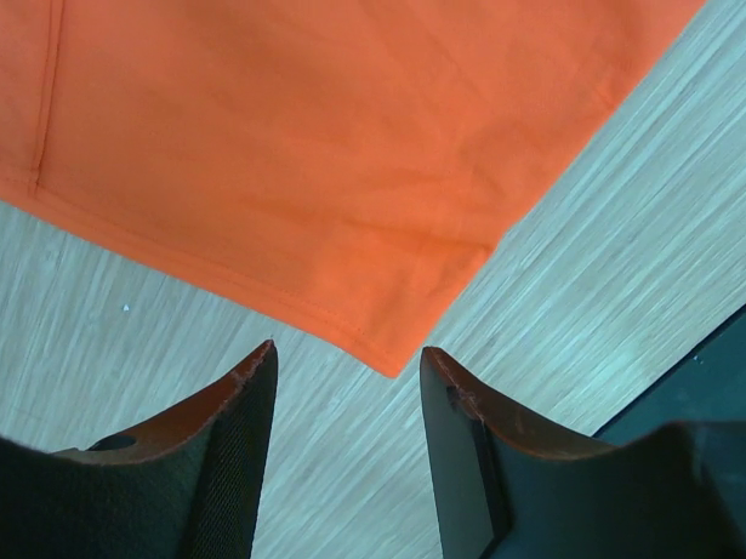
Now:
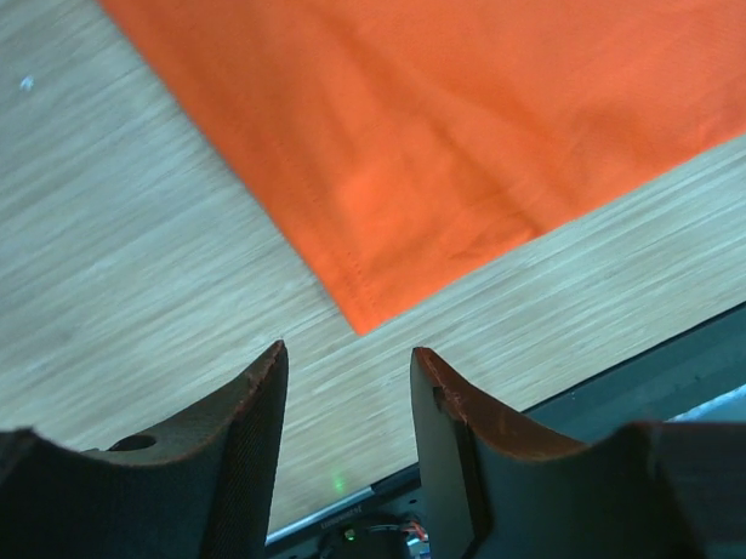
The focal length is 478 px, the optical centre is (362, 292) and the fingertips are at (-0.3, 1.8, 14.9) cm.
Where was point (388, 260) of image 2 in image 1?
[380, 316]
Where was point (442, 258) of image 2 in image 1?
[421, 299]
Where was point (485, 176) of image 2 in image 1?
[405, 231]
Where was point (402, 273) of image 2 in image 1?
[395, 321]
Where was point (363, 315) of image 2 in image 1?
[384, 363]
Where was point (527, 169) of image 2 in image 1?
[436, 210]
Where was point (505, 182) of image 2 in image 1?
[423, 228]
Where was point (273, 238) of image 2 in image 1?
[297, 331]
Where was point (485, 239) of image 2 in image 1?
[449, 270]
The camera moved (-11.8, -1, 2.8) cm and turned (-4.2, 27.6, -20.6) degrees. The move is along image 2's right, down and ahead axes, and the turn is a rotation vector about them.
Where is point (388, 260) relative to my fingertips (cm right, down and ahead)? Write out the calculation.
Match in image 1: (380, 316)
Lens distortion: small
Corrected for the turn = (380, 316) rotated by (4.2, -27.6, 20.6) degrees = (136, 242)
Disparity in x = 136 - 388 = -252 px
Pixels from centre = 136 - 362 = -226 px
Depth = (focal length * move right - pixels from centre * move ahead) / disparity = (478 * (-11.8) - (-226) * 2.8) / (-252) = (-5640.4 - (-632.8)) / (-252) = -5007.6 / (-252) = 19.9 cm
Right of the camera = (x - centre x) * depth / focal length = (388 - 362) * 19.9 / 478 = 1.1 cm
Down from the camera = (y - centre y) * depth / focal length = (260 - 292) * 19.9 / 478 = -1.3 cm
From the fingertips = (right, down, depth) - fingertips = (1.1, -1.3, 19.9) - (-0.3, 1.8, 14.9) = (1.4, -3.1, 5.0) cm
Between the fingers? no
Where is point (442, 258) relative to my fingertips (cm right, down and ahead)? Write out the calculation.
Match in image 1: (421, 299)
Lens distortion: small
Corrected for the turn = (421, 299) rotated by (4.2, -27.6, 20.6) degrees = (188, 241)
Disparity in x = 188 - 442 = -254 px
Pixels from centre = 188 - 362 = -174 px
Depth = (focal length * move right - pixels from centre * move ahead) / disparity = (478 * (-11.8) - (-174) * 2.8) / (-254) = (-5640.4 - (-487.2)) / (-254) = -5153.2 / (-254) = 20.3 cm
Right of the camera = (x - centre x) * depth / focal length = (442 - 362) * 20.3 / 478 = 3.4 cm
Down from the camera = (y - centre y) * depth / focal length = (258 - 292) * 20.3 / 478 = -1.4 cm
From the fingertips = (right, down, depth) - fingertips = (3.4, -1.4, 20.3) - (-0.3, 1.8, 14.9) = (3.7, -3.2, 5.4) cm
Between the fingers? no
